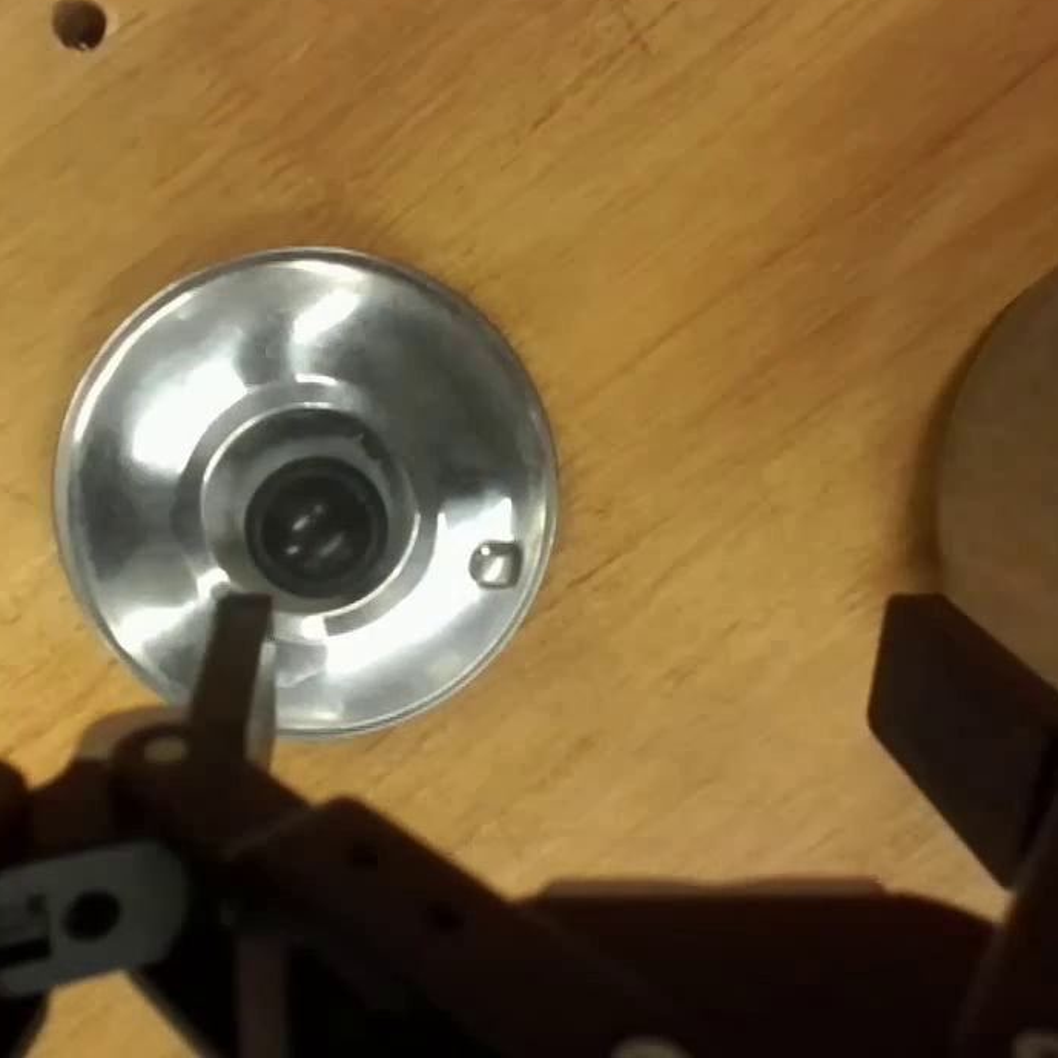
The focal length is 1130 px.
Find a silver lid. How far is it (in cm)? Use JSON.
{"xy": [306, 453], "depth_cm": 20.3}
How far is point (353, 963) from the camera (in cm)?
8.3
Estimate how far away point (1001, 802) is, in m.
0.132
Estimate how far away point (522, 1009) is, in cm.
7.2
